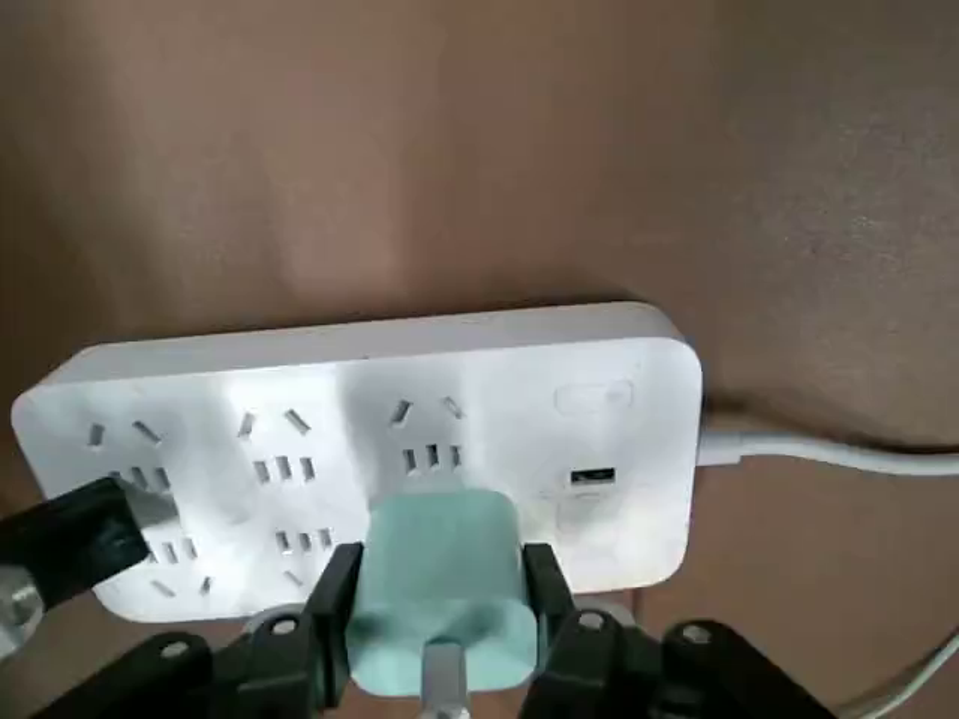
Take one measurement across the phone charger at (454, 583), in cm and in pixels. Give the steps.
Physical size ≈ 3.8 cm
Endpoints: (357, 590), (523, 579)
Size in pixels = √((523 - 357)² + (590 - 579)²) = 166 px
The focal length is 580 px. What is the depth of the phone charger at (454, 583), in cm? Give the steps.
Distance from the camera = focal length × physical size / size in pixels = 580 × 3.8 / 166 = 13.3 cm
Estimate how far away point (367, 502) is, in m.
0.164
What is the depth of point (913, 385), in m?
0.189
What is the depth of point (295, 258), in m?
0.161
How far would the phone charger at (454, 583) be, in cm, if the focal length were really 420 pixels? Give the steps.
Distance from the camera = focal length × physical size / size in pixels = 420 × 3.8 / 166 = 9.6 cm
